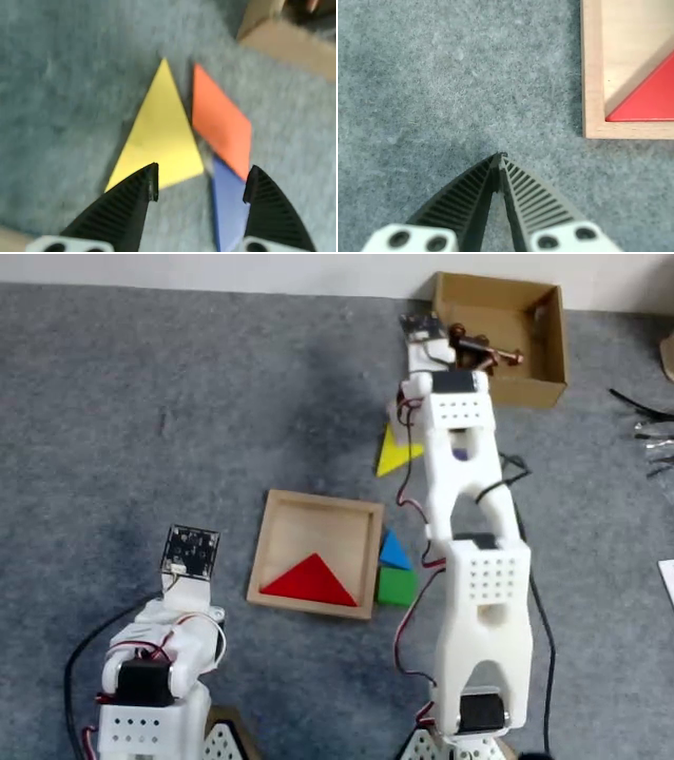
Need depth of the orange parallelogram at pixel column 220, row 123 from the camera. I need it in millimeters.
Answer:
145 millimeters
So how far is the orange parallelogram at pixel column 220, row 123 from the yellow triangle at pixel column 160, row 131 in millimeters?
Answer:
38 millimeters
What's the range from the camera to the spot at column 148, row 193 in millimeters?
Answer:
108 millimeters
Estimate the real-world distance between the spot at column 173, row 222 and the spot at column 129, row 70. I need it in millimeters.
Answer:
101 millimeters
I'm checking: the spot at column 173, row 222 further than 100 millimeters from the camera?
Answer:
yes
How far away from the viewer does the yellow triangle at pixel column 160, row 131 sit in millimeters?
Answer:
147 millimeters
